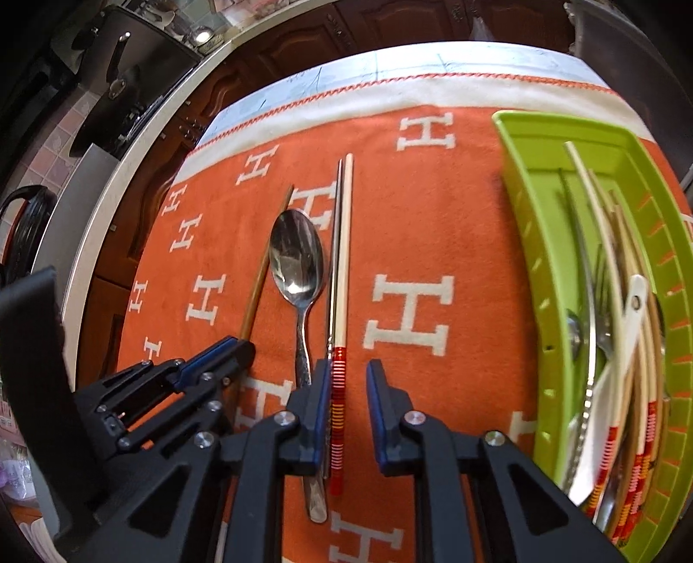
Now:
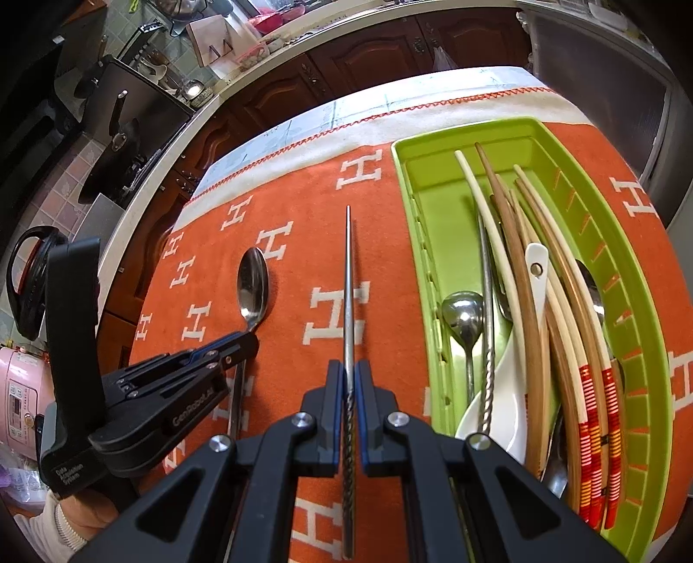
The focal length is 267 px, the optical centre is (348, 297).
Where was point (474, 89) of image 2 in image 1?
[539, 71]
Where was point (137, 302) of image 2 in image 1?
[131, 264]
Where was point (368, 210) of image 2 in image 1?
[444, 183]
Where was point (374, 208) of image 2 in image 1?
[452, 183]
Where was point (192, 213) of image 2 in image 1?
[197, 163]
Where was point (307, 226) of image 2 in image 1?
[360, 191]
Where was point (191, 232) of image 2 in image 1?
[196, 185]
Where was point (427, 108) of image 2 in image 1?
[495, 78]
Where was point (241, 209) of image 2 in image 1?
[263, 160]
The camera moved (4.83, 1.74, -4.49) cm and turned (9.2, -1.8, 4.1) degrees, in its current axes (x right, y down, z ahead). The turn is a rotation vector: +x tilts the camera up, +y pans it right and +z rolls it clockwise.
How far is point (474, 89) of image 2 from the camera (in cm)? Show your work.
Match in image 1: (539, 71)
Lens distortion: too large to triangulate
Estimated depth ~ 23.9 cm
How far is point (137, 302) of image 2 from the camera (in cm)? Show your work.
Match in image 1: (131, 264)
Lens distortion: too large to triangulate
Estimated depth ~ 43.4 cm
